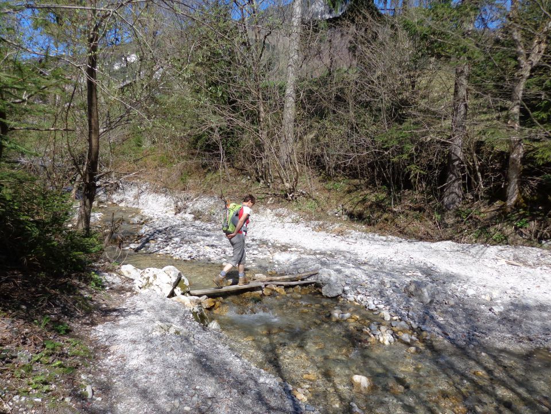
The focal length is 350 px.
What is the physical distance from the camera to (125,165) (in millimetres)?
16844

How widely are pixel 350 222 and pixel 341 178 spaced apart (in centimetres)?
282

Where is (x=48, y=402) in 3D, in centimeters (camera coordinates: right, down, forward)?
(-199, 170, 308)

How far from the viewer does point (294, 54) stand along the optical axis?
14.0 metres

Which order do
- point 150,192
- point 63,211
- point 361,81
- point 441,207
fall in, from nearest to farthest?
point 63,211 → point 441,207 → point 361,81 → point 150,192

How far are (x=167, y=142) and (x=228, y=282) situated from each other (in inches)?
432

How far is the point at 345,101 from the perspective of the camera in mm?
13672

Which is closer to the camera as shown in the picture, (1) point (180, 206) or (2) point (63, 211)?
(2) point (63, 211)

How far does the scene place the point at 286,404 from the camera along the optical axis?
13.0 ft

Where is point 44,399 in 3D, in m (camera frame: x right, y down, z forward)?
(-2.03, 1.69, 3.10)

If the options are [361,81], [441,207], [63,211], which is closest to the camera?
[63,211]

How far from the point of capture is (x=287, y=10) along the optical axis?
48.0ft

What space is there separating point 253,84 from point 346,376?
11.2 metres

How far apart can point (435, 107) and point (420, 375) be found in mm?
8069

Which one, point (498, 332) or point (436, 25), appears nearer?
point (498, 332)

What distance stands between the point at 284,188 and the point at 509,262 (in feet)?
25.6

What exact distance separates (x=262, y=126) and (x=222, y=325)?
918cm

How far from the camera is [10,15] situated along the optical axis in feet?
12.9

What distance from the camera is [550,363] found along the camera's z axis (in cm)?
496

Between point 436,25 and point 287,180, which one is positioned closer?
point 436,25

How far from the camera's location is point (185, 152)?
56.1 feet

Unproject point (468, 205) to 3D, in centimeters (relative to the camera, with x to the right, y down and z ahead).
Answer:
(563, -4, 1030)

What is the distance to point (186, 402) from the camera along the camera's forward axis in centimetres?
356
